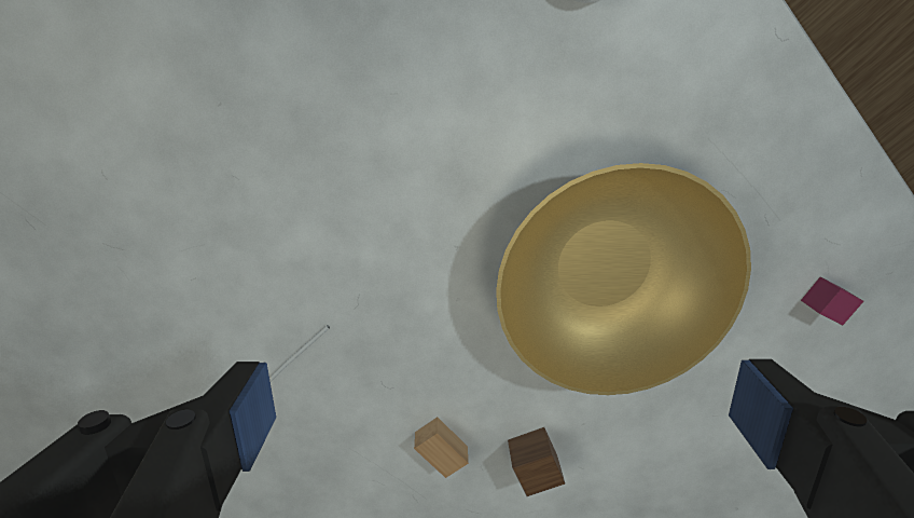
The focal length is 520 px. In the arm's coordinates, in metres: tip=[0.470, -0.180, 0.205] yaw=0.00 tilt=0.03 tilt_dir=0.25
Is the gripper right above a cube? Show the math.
Cube: pixel (535, 462)
Going straight down, the gripper lands at: (460, 152)
Error right in the image ≈ 0.061 m
Error up in the image ≈ -0.253 m
Image right, in the arm's axes = (cos(yaw), sin(yaw)) = (cos(0.00), sin(0.00)) = (1.000, 0.000)
Image up, in the arm's axes = (-sin(yaw), cos(yaw)) = (0.000, 1.000)
Move = error right × image right + error up × image up = 0.061 × (1.000, 0.000) + (-0.253) × (0.000, 1.000) = (0.061, -0.253) m
Target = tip + move = (0.470, -0.180) + (0.061, -0.253) = (0.531, -0.433) m
Length of the move = √(0.061² + (-0.253)²) = 0.260 m
Lined up (within 0.02 m)? 0.260 ≥ 0.02, so no
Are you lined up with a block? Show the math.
Block: pixel (441, 447)
Going straight down, the gripper lands at: (460, 152)
Error right in the image ≈ -0.018 m
Error up in the image ≈ -0.248 m
Image right, in the arm's axes = (cos(yaw), sin(yaw)) = (cos(0.00), sin(0.00)) = (1.000, 0.000)
Image up, in the arm's axes = (-sin(yaw), cos(yaw)) = (0.000, 1.000)
Move = error right × image right + error up × image up = -0.018 × (1.000, 0.000) + (-0.248) × (0.000, 1.000) = (-0.018, -0.248) m
Target = tip + move = (0.470, -0.180) + (-0.018, -0.248) = (0.452, -0.428) m
Length of the move = √((-0.018)² + (-0.248)²) = 0.249 m
Lined up (within 0.02 m)? 0.249 ≥ 0.02, so no
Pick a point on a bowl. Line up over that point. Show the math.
Bowl: pixel (623, 278)
Going straight down, the gripper lands at: (460, 152)
Error right in the image ≈ 0.128 m
Error up in the image ≈ -0.100 m
Image right, in the arm's axes = (cos(yaw), sin(yaw)) = (cos(0.00), sin(0.00)) = (1.000, 0.000)
Image up, in the arm's axes = (-sin(yaw), cos(yaw)) = (0.000, 1.000)
Move = error right × image right + error up × image up = 0.128 × (1.000, 0.000) + (-0.100) × (0.000, 1.000) = (0.128, -0.100) m
Target = tip + move = (0.470, -0.180) + (0.128, -0.100) = (0.598, -0.280) m
Length of the move = √(0.128² + (-0.100)²) = 0.162 m
Lined up before moving (within 0.02 m)? 0.162 ≥ 0.02, so no
